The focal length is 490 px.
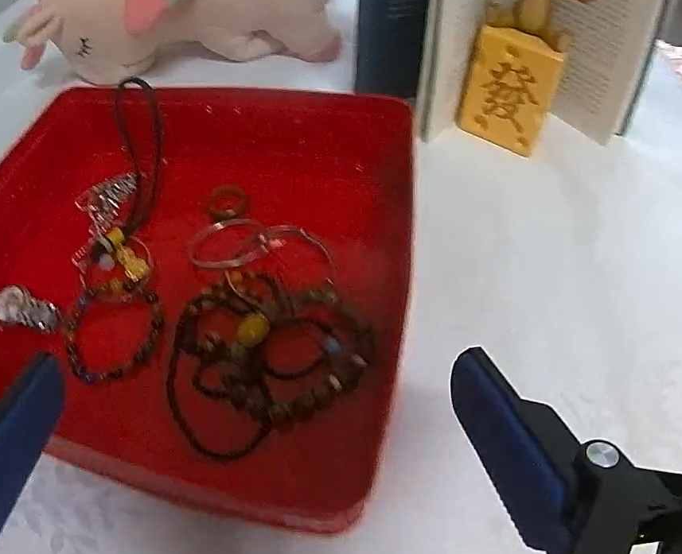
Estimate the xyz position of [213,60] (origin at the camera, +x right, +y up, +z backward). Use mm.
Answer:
(-118, 206, -422)

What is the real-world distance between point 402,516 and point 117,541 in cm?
13.2

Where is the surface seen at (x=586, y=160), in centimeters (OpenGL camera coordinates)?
(20.1, 8.6, -35.1)

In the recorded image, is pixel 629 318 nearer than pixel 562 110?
Yes

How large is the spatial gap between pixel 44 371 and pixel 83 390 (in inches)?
6.44

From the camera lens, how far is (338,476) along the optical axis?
0.216 metres

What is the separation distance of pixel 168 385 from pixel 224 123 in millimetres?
174

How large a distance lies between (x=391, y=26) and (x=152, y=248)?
23.1 centimetres

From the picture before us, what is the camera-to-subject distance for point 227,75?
16.03 inches

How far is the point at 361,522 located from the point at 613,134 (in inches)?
14.40

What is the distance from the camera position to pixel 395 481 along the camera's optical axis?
0.216 m

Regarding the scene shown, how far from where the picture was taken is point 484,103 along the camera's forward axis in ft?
1.124

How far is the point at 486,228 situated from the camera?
0.308 m

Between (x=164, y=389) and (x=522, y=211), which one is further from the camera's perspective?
(x=522, y=211)

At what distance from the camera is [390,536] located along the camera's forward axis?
0.657 feet

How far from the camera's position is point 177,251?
0.956ft

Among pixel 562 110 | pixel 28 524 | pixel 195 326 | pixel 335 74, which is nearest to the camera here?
pixel 28 524

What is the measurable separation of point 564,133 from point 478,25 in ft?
0.405

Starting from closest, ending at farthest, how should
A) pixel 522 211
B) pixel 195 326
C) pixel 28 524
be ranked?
pixel 28 524, pixel 195 326, pixel 522 211

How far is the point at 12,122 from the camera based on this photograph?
37.3cm

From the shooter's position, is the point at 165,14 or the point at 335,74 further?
the point at 335,74

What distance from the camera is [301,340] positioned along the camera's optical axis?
25.8 centimetres

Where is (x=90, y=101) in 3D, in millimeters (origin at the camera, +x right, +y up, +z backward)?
(-178, 124, -300)
